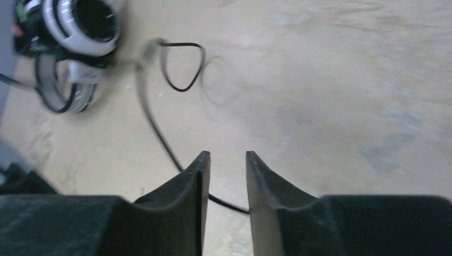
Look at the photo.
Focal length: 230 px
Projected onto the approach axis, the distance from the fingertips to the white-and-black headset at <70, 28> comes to 21 cm.
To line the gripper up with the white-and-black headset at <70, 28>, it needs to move 21 cm to the left.
